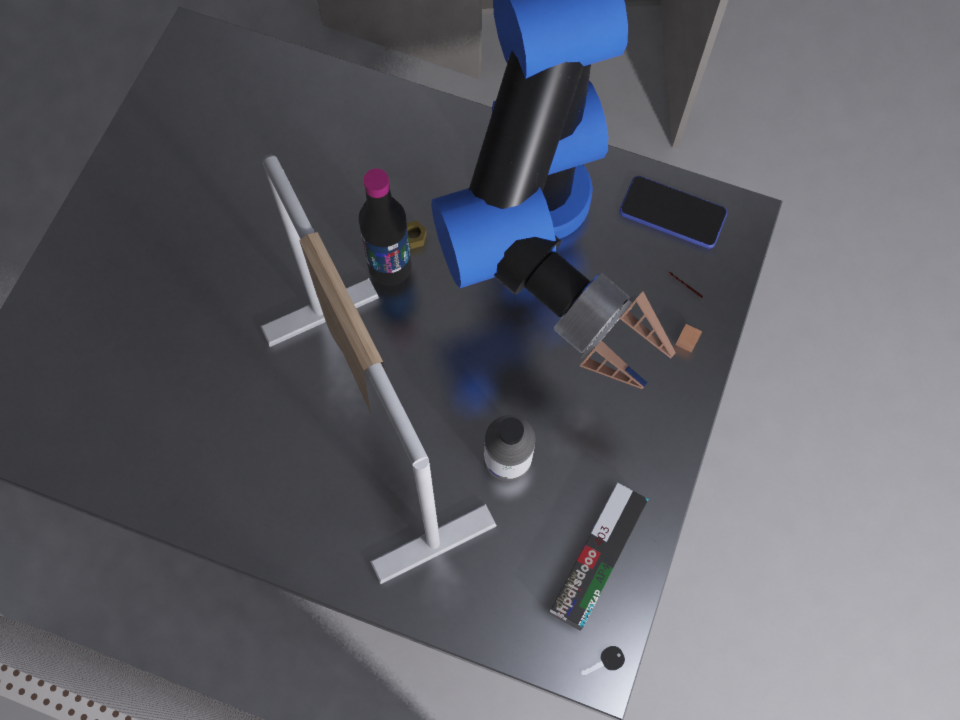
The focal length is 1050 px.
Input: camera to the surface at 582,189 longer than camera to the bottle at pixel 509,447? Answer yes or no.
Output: Yes
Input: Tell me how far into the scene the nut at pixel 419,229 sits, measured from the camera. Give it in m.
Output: 1.47
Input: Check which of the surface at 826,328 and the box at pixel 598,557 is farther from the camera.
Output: surface at 826,328
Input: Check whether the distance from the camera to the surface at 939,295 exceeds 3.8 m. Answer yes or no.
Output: No
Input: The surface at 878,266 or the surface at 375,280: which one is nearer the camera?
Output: surface at 375,280
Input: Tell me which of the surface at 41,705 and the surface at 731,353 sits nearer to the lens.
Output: surface at 41,705
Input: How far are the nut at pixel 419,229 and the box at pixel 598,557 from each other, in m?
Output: 0.51
